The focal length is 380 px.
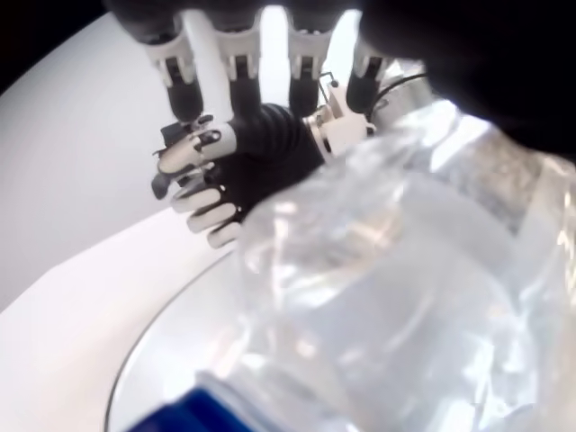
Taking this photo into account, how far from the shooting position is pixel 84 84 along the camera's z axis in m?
2.758
